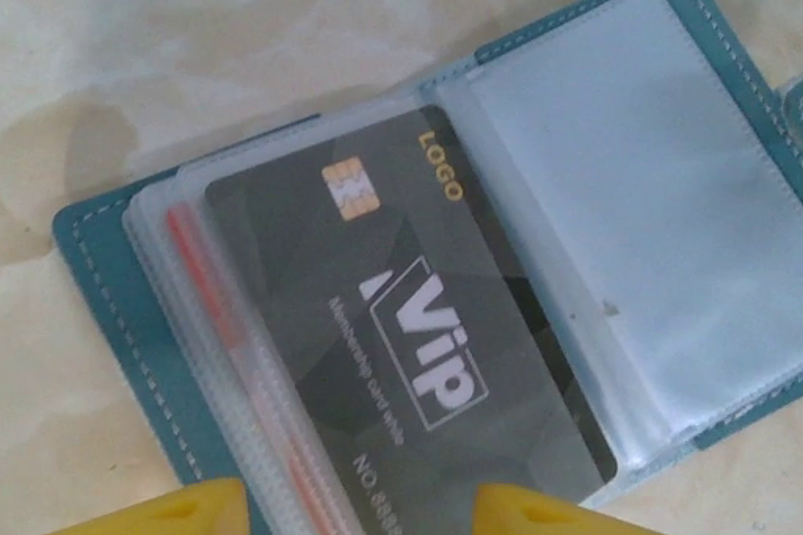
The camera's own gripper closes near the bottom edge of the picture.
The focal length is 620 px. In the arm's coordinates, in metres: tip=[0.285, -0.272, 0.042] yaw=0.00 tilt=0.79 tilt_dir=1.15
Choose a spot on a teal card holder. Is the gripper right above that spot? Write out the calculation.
Teal card holder: pixel (775, 200)
Spot straight below the gripper: (324, 503)
Gap right in the image: about 0.098 m
Gap up in the image: about 0.064 m
Image right, in the arm's axes = (cos(yaw), sin(yaw)) = (cos(0.00), sin(0.00)) = (1.000, 0.000)
Image up, in the arm's axes = (-sin(yaw), cos(yaw)) = (0.000, 1.000)
Move = gap right * image right + gap up * image up = 0.098 * (1.000, 0.000) + 0.064 * (0.000, 1.000) = (0.098, 0.064) m
Goal = tip + move = (0.285, -0.272) + (0.098, 0.064) = (0.383, -0.208) m
Length of the move = sqrt(0.098^2 + 0.064^2) = 0.117 m
Lined up (within 0.02 m)? 0.117 >= 0.02, so no
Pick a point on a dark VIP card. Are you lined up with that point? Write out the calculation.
Dark VIP card: pixel (391, 294)
Spot straight below the gripper: (324, 503)
Gap right in the image: about 0.013 m
Gap up in the image: about 0.039 m
Image right, in the arm's axes = (cos(yaw), sin(yaw)) = (cos(0.00), sin(0.00)) = (1.000, 0.000)
Image up, in the arm's axes = (-sin(yaw), cos(yaw)) = (0.000, 1.000)
Move = gap right * image right + gap up * image up = 0.013 * (1.000, 0.000) + 0.039 * (0.000, 1.000) = (0.013, 0.039) m
Goal = tip + move = (0.285, -0.272) + (0.013, 0.039) = (0.298, -0.233) m
Length of the move = sqrt(0.013^2 + 0.039^2) = 0.041 m
Lined up (within 0.02 m)? 0.041 >= 0.02, so no
